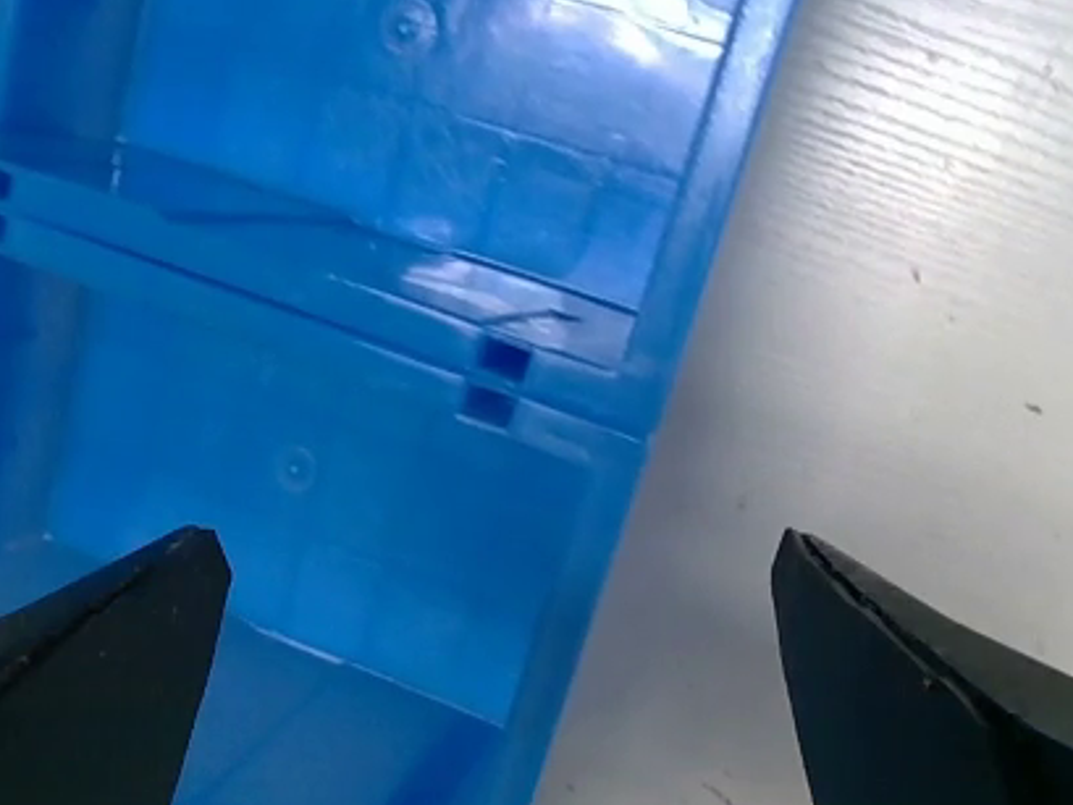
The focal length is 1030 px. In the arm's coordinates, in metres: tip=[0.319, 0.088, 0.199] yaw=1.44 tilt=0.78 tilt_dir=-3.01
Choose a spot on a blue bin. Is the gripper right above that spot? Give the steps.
Blue bin: pixel (326, 176)
Spot straight below the gripper: (599, 470)
Error right in the image ≈ -0.114 m
Error up in the image ≈ 0.076 m
Image right, in the arm's axes = (cos(yaw), sin(yaw)) = (cos(1.44), sin(1.44)) = (0.130, 0.991)
Image up, in the arm's axes = (-sin(yaw), cos(yaw)) = (-0.991, 0.130)
Move = error right · image right + error up · image up = -0.114 · (0.130, 0.991) + 0.076 · (-0.991, 0.130) = (-0.090, -0.103) m
Target = tip + move = (0.319, 0.088) + (-0.090, -0.103) = (0.229, -0.015) m
Distance to move = √((-0.090)² + (-0.103)²) = 0.137 m
Lined up (within 0.02 m)? 0.137 ≥ 0.02, so no
